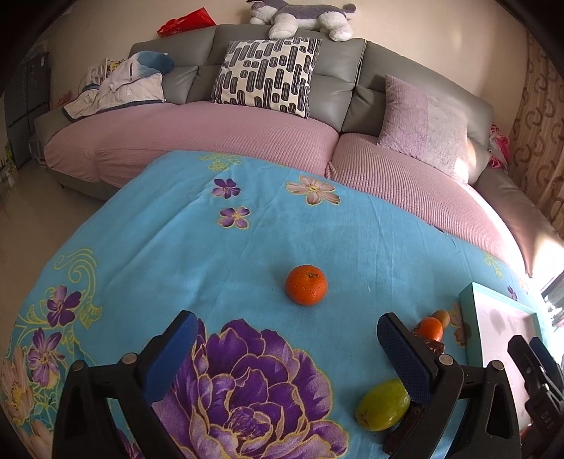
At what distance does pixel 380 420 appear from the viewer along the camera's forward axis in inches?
4.39

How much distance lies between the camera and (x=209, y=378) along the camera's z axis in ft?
0.45

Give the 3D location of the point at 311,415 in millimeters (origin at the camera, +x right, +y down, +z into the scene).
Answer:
(20, 130, 133)

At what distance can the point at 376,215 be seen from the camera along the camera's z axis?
0.33 meters

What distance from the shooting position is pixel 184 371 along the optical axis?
0.447 feet

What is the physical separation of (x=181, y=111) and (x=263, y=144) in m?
0.42

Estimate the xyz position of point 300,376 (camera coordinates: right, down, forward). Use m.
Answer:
(0.012, 0.104, 0.153)

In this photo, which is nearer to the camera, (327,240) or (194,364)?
(194,364)

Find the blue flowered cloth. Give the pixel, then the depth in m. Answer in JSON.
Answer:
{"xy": [211, 254], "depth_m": 0.219}

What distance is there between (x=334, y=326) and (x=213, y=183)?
255mm

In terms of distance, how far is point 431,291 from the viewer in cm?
24.2

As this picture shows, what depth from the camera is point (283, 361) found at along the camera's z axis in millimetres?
161

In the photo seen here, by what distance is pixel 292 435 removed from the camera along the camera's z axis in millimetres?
118

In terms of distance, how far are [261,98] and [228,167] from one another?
0.51 metres

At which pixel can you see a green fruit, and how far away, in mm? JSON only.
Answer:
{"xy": [382, 410], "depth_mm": 116}

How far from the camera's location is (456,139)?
1.805 feet

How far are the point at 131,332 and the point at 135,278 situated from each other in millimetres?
58

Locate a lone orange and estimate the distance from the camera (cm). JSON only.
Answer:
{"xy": [306, 289], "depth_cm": 19.1}

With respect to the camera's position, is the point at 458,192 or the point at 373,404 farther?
the point at 458,192

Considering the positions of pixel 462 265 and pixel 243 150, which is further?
pixel 243 150
